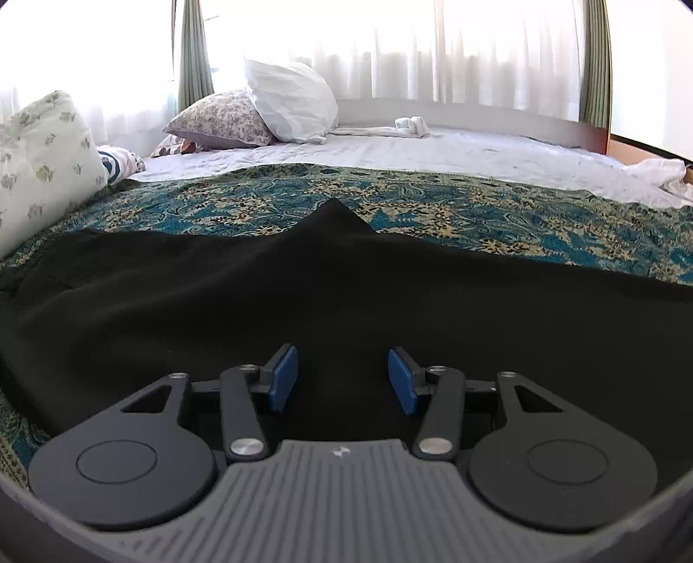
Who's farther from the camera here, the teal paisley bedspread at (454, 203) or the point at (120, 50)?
The point at (120, 50).
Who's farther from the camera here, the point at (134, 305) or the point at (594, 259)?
The point at (594, 259).
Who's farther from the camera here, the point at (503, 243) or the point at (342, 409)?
The point at (503, 243).
